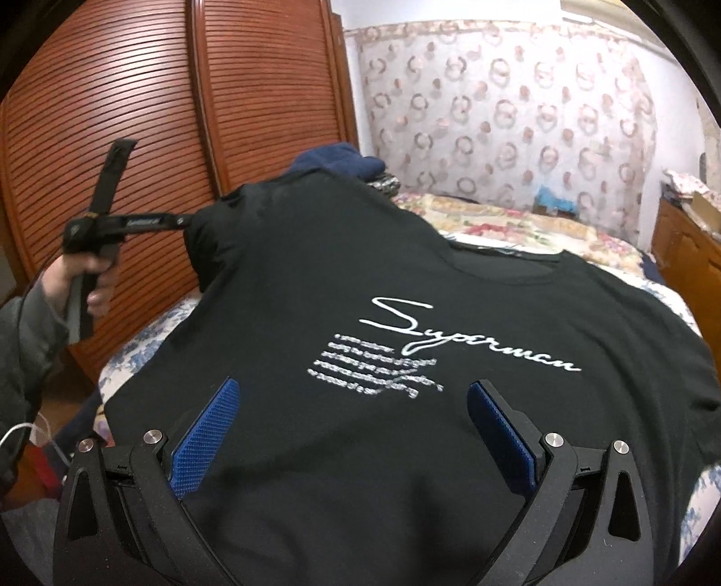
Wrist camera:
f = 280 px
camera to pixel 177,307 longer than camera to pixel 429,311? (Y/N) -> Y
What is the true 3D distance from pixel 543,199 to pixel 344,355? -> 1.882 meters
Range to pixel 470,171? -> 1.743 meters
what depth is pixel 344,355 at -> 0.223 meters
